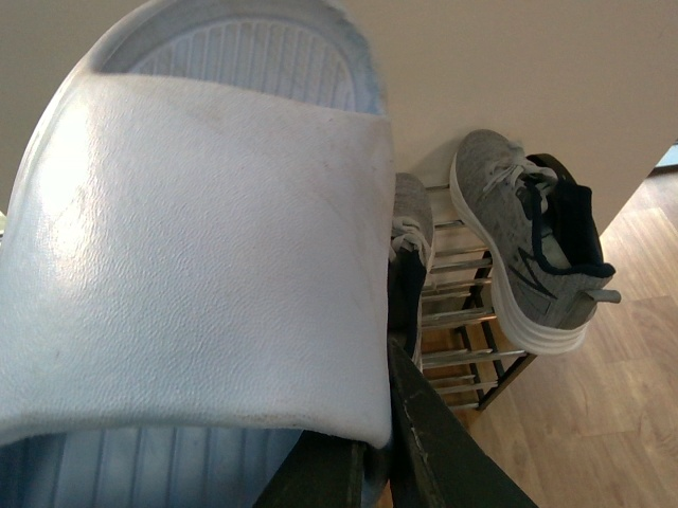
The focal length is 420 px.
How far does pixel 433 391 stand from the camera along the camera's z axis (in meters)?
0.076

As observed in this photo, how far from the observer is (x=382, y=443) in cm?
7.0

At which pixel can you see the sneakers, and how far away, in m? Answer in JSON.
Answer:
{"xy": [530, 253], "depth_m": 0.353}

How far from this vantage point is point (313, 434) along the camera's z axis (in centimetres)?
6.3

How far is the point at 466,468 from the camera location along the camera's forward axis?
0.202 ft

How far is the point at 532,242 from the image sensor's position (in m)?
0.354

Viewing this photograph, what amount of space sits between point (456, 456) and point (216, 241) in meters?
0.050

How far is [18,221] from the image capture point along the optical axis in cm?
7.7

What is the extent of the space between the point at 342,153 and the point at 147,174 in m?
0.037

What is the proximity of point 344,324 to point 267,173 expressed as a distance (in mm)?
30

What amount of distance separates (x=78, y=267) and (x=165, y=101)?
3.5 cm

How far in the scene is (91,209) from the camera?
0.071 metres

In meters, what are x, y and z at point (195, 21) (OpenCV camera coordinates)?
(-0.036, -0.059, 0.105)

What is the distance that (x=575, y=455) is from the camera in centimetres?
83.9

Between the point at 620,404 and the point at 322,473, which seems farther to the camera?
the point at 620,404

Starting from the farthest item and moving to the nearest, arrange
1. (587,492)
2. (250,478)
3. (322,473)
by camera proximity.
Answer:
(587,492) > (250,478) > (322,473)

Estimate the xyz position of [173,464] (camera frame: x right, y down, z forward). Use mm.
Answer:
(-35, 43, 88)

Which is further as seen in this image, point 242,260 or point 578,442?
point 578,442

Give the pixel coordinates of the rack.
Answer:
(466, 361)
